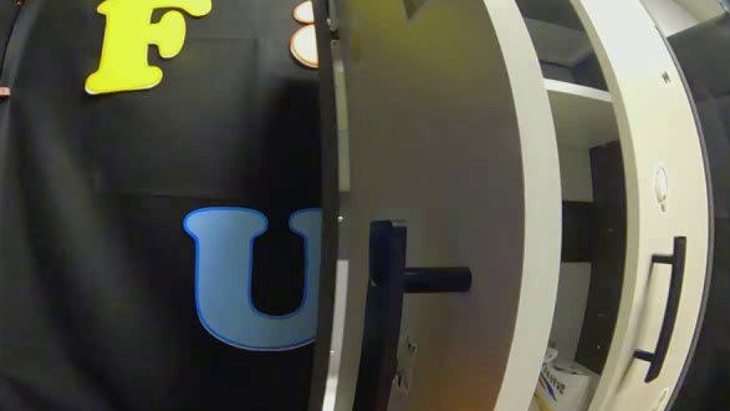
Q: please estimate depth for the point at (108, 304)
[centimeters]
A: The point at (108, 304) is at a depth of 65.4 centimeters.
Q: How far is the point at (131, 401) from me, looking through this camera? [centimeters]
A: The camera is separated from the point at (131, 401) by 65.2 centimeters.
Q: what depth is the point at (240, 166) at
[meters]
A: The distance from the camera to the point at (240, 166) is 0.743 meters.
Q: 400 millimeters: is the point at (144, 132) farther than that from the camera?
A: yep
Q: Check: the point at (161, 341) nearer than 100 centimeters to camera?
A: yep
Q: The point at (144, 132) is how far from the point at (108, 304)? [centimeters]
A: Measured point to point, the point at (108, 304) and the point at (144, 132) are 41.8 centimeters apart.
